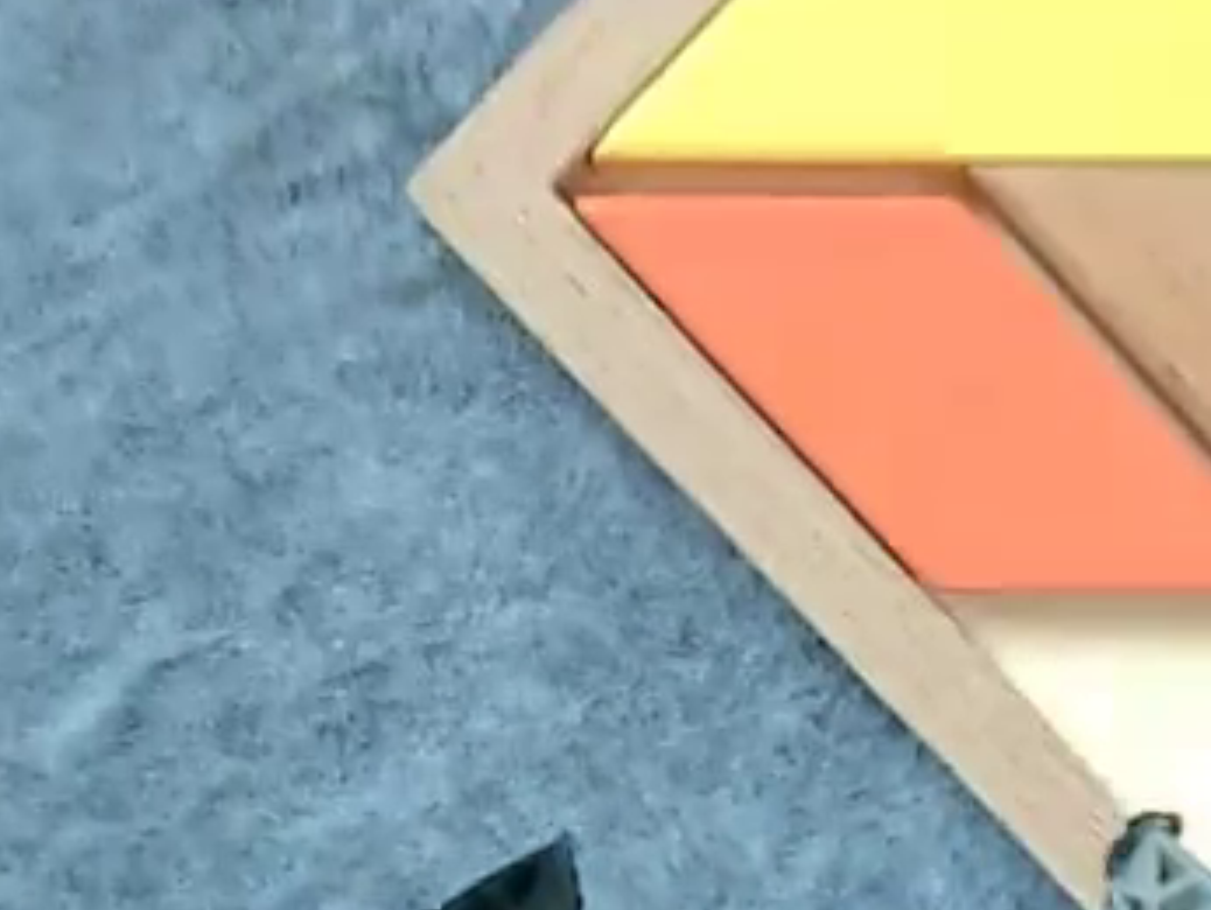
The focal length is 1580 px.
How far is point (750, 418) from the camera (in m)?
0.15
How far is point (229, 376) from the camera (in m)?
0.16
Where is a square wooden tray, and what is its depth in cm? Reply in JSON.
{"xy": [719, 432], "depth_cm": 15.2}
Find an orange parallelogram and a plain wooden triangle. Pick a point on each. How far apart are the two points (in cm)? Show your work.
Orange parallelogram: at (946, 397), depth ≈ 14.6 cm
Plain wooden triangle: at (1209, 292), depth ≈ 14.2 cm
Offset in the image plane ≈ 2.4 cm
Depth offset = 14.6 − 14.2 = 0.4 cm
Straight-line distance = √(offset in the image plane² + depth offset²) = √(2.4² + 0.4²) = 2.4 cm
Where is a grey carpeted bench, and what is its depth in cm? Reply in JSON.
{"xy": [5, 449], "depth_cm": 16.0}
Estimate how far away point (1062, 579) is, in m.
0.15
